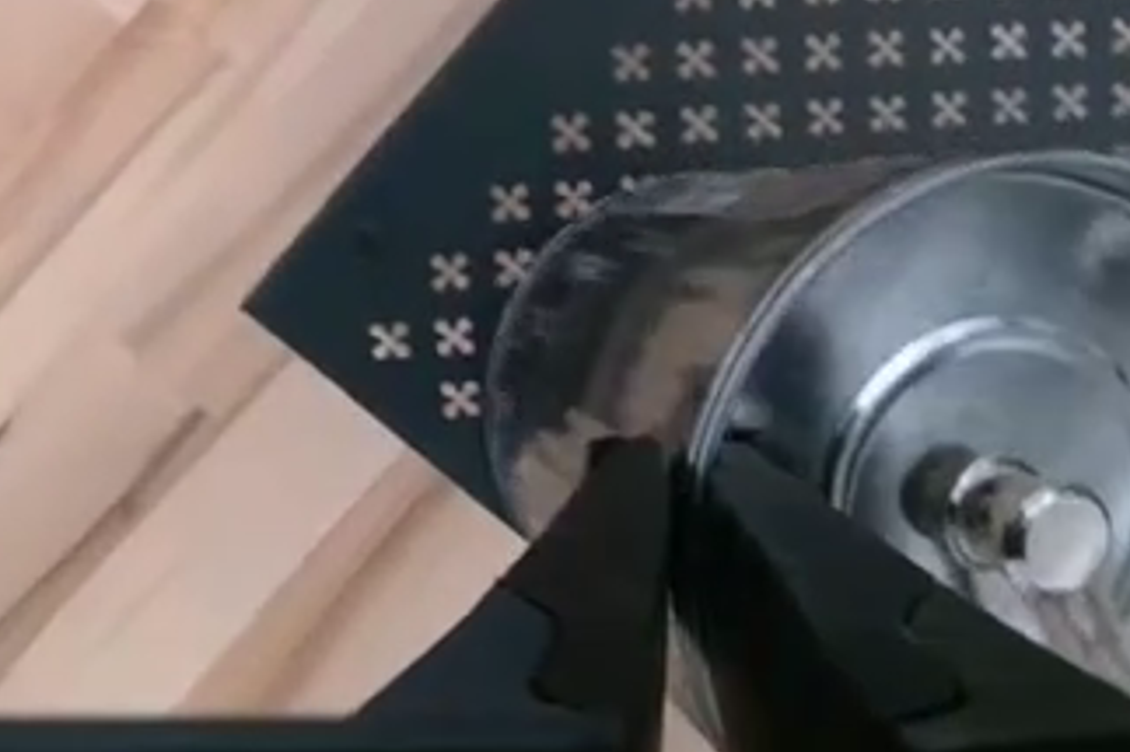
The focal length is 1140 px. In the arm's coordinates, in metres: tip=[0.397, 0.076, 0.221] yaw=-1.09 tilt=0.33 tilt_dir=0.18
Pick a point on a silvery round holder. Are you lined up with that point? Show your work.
Silvery round holder: pixel (1023, 309)
Going straight down, the gripper lands at: (549, 341)
Error right in the picture ≈ 0.038 m
Error up in the picture ≈ 0.017 m
Picture right, in the arm's axes = (cos(yaw), sin(yaw)) = (cos(-1.09), sin(-1.09)) = (0.462, -0.887)
Picture up, in the arm's axes = (-sin(yaw), cos(yaw)) = (0.887, 0.462)
Move = error right × picture right + error up × picture up = 0.038 × (0.462, -0.887) + 0.017 × (0.887, 0.462) = (0.033, -0.026) m
Goal = tip + move = (0.397, 0.076) + (0.033, -0.026) = (0.430, 0.050) m
Length of the move = √(0.033² + (-0.026)²) = 0.042 m
Lined up (within 0.02 m)? 0.042 ≥ 0.02, so no
